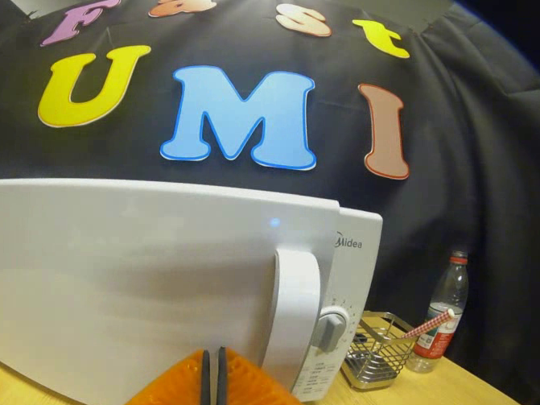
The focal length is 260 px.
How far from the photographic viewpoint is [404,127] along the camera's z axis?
0.635 m

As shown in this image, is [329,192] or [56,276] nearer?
[56,276]

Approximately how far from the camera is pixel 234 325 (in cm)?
13.7

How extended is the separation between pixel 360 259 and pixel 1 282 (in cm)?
29.4

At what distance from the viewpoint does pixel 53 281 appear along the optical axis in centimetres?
12.3

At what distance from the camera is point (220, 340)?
0.440 feet

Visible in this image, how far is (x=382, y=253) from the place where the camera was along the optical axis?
1.884 ft

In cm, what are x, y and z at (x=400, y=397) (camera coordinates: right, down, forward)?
(19.4, 26.6, 21.8)

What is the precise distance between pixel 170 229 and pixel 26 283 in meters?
0.126

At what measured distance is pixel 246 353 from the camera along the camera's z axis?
135mm

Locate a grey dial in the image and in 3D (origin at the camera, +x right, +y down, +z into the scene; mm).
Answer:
(331,328), at (55, 111, 187)

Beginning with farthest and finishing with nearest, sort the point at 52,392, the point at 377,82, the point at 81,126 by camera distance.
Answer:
the point at 377,82 > the point at 81,126 > the point at 52,392

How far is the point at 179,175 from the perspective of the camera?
20.82 inches

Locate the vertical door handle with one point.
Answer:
[296,309]

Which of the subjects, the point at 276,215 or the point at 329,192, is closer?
the point at 276,215

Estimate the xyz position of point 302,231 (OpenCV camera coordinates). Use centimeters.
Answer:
(1.9, 1.8, 15.1)

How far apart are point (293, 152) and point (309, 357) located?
0.472 meters

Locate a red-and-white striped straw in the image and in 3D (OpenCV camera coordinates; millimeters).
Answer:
(428, 324), at (199, 147, 240)

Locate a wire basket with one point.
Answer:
(377, 353)

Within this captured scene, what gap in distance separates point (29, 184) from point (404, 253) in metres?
0.687

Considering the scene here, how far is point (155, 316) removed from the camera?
0.131 metres
